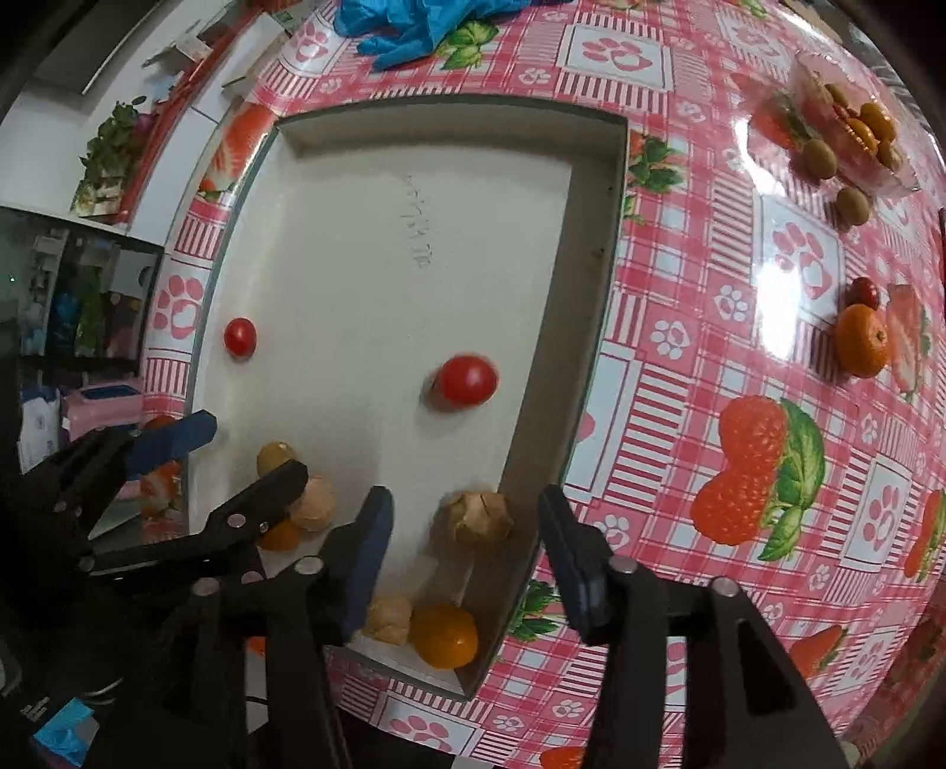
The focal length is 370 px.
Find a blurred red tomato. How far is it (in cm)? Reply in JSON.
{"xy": [466, 378], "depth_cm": 14.9}
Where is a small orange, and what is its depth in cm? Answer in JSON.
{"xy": [444, 636], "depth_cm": 14.8}
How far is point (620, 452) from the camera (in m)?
0.155
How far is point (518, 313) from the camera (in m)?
0.161
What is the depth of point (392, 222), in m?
0.175
